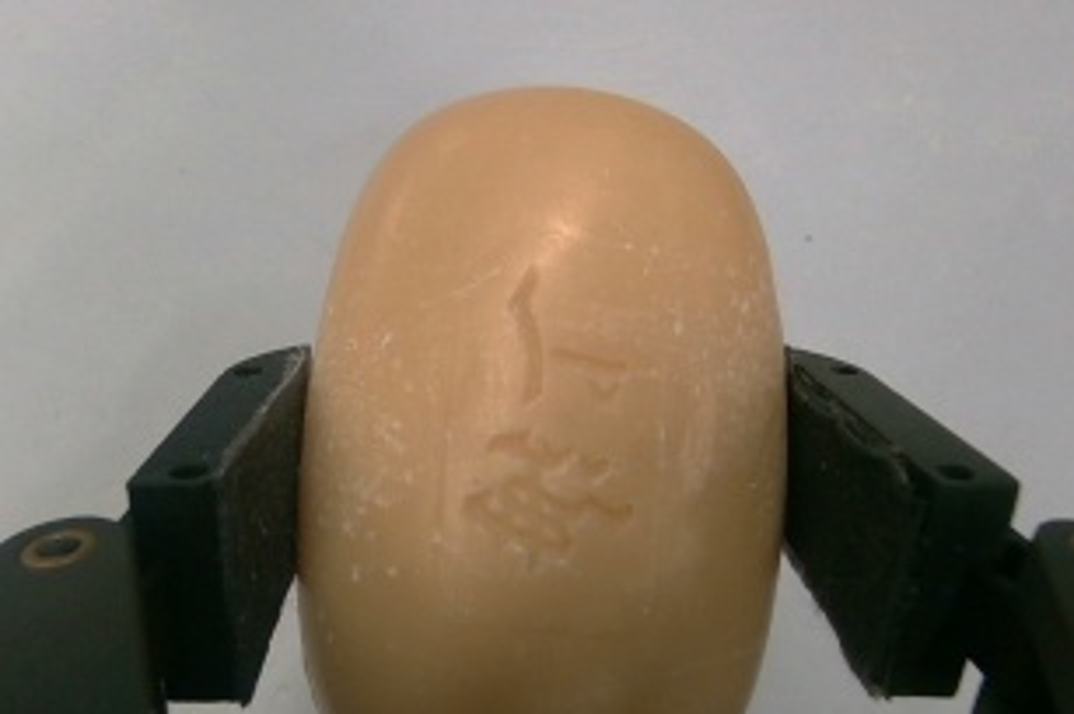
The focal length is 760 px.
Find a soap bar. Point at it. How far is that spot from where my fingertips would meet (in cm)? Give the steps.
Where the fingertips would meet: pixel (523, 387), depth ≈ 10.8 cm
Soap bar: pixel (543, 463), depth ≈ 7.9 cm
Forward = object depth - fingertip depth = 7.9 - 10.8 = -2.9 cm
Right of the fingertips ≈ 0.1 cm
Down from the fingertips ≈ 0.9 cm
Total distance = √(forward² + right² + down²) = √((-2.9)² + 0.1² + 0.9²) = 3.0 cm
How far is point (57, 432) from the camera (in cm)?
16.4
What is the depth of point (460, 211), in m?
0.09
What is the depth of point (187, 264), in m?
0.17
